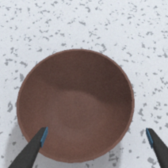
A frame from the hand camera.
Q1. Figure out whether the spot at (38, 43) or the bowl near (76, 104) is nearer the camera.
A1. bowl near (76, 104)

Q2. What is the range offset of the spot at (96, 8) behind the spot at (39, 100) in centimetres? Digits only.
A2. 9.1

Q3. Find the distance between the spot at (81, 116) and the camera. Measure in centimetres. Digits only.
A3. 27.1

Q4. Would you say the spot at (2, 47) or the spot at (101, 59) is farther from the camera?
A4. spot at (2, 47)

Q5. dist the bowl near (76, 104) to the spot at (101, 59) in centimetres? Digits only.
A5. 7.0

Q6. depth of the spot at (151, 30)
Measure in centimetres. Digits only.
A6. 33.5

